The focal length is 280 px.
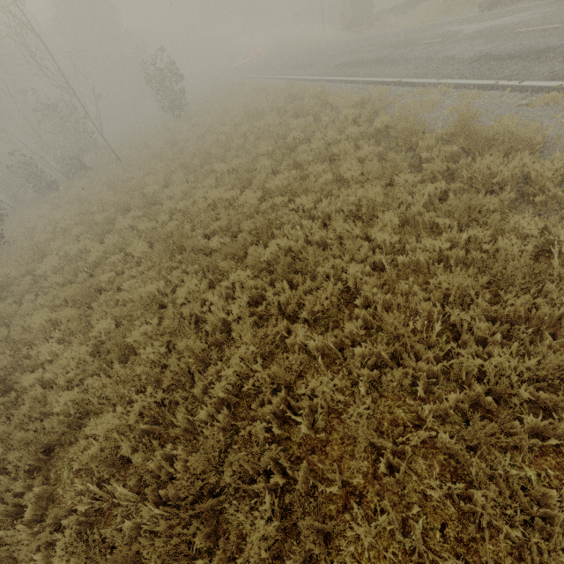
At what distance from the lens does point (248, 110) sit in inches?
618

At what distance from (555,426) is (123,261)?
1002cm

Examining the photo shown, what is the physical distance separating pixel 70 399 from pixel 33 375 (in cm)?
171

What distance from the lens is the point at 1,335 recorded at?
740cm

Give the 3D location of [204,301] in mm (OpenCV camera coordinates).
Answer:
(-1633, 415, 5906)

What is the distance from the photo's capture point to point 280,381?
4.00 metres

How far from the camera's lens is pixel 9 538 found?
352cm

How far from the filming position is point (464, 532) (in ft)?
8.23

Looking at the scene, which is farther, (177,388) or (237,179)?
(237,179)

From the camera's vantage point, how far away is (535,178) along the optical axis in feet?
15.0

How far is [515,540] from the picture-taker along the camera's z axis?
236 centimetres

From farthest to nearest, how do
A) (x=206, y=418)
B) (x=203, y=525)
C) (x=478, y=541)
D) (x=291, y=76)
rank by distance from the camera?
(x=291, y=76), (x=206, y=418), (x=203, y=525), (x=478, y=541)

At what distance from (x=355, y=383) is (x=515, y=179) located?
4.42 m

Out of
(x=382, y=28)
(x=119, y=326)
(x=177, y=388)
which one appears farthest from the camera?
(x=382, y=28)

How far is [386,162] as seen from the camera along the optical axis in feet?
22.8

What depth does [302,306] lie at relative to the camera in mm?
4742

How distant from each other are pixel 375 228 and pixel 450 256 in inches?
53.0

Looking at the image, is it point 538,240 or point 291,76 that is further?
point 291,76

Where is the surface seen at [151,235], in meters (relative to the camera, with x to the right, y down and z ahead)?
(-4.08, -1.44, 8.79)

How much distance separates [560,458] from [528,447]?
23 centimetres

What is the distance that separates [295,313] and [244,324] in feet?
2.95

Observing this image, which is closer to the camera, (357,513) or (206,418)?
(357,513)
